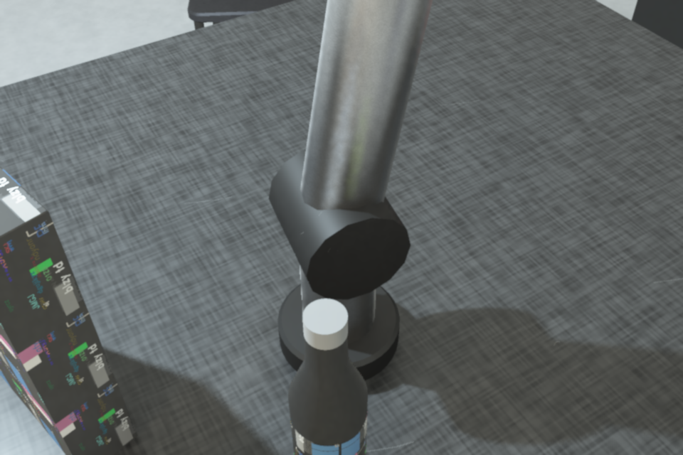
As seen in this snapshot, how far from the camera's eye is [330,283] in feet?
2.007

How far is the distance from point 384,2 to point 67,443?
17.15 inches

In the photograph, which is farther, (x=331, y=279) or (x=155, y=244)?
(x=155, y=244)

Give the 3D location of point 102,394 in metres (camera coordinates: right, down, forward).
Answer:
(-0.199, 0.139, 0.610)

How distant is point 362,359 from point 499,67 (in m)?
0.597

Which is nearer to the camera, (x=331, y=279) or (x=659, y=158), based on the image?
(x=331, y=279)

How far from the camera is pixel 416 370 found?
729 millimetres

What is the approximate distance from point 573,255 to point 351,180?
38.0cm

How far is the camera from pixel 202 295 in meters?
0.799

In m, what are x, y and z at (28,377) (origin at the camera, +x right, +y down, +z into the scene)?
(-0.232, 0.111, 0.544)

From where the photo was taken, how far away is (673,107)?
40.84 inches

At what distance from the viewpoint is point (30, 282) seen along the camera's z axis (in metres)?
0.495

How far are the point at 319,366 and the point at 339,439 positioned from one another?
75mm

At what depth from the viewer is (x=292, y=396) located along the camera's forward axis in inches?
21.28

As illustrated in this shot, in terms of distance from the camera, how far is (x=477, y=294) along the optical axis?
79.7 cm

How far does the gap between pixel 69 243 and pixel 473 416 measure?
0.498 m

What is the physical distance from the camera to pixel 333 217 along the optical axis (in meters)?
0.582

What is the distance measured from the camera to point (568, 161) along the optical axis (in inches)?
37.63

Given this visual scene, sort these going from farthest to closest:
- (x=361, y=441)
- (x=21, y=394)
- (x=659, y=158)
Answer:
(x=659, y=158) → (x=21, y=394) → (x=361, y=441)

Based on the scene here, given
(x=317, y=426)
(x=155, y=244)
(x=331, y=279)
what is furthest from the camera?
(x=155, y=244)

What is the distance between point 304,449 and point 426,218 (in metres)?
0.388

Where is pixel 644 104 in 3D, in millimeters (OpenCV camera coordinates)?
(431, -174, 1042)
